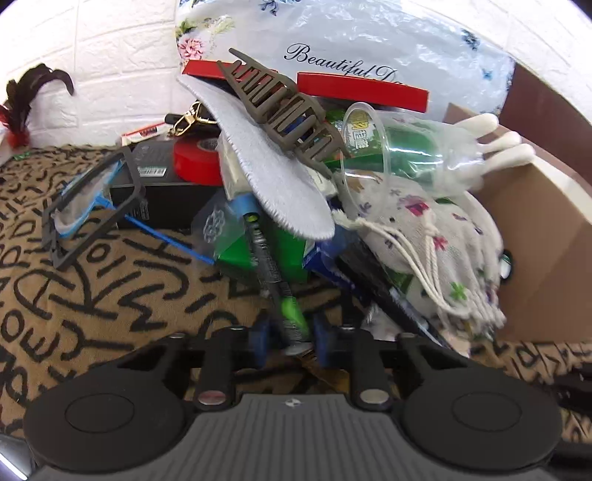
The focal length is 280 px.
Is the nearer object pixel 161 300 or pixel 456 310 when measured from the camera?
pixel 456 310

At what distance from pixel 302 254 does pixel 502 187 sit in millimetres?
168

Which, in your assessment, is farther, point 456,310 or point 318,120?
point 318,120

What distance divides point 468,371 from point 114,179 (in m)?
0.247

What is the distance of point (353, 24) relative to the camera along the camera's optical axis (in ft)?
0.821

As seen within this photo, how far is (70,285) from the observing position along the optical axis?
0.499 feet

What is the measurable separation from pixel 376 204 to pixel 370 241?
26mm

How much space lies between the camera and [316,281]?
0.624ft

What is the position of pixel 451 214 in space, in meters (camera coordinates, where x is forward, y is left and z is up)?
(0.138, -0.091, 0.021)

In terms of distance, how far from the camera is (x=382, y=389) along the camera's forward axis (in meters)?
0.061

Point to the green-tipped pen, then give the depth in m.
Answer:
(275, 281), 0.137 m

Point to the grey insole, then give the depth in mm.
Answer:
(273,178), 139 mm

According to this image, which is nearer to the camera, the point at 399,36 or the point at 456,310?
the point at 456,310

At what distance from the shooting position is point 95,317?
0.141 meters

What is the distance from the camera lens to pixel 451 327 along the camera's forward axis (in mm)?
123

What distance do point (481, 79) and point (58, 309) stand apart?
0.533m

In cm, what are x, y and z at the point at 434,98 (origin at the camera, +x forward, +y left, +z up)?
(30.0, -19.6, 21.0)

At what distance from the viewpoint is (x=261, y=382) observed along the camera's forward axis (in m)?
0.134

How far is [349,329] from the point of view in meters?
0.101
